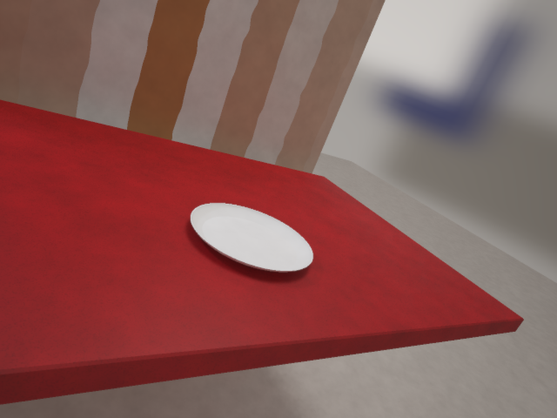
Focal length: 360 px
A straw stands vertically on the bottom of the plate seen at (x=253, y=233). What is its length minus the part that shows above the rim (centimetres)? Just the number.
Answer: 1.2
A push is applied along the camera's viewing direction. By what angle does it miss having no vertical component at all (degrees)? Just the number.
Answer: 19
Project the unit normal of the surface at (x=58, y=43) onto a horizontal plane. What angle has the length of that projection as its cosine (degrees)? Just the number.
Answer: 0
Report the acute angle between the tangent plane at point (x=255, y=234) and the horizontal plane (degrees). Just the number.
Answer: 0
